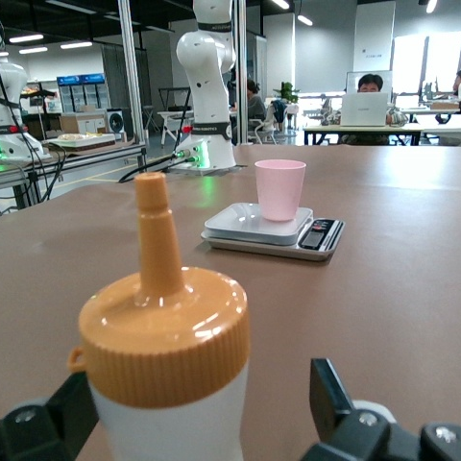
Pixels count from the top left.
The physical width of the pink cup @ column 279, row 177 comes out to 64 millimetres.
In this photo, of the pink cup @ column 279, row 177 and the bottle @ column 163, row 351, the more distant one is the pink cup.
